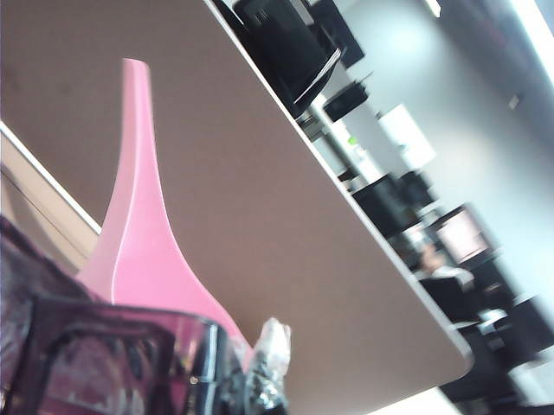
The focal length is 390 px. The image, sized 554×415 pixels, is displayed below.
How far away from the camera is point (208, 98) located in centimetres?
49.4

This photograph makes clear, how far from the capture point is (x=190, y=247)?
560 mm

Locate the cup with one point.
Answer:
[96, 363]

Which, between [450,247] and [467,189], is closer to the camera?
[450,247]

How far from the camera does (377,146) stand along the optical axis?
15.130 ft

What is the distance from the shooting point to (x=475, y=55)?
14.215 ft

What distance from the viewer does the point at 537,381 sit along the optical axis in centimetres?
308.2

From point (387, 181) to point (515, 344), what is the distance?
160.1cm

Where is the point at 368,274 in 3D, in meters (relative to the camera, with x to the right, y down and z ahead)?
(0.119, 0.094, 0.542)

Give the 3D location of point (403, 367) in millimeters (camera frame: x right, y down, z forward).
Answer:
(183, 244, 596)

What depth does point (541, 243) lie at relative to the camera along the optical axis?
15.542 ft

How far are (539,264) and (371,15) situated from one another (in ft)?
11.636

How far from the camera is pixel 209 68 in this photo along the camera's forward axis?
1.592 feet

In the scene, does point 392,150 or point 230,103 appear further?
point 392,150

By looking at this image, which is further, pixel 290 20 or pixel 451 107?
pixel 451 107

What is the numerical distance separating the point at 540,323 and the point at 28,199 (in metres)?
3.450

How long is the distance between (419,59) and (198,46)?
4.487m

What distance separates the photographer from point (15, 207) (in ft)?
1.726
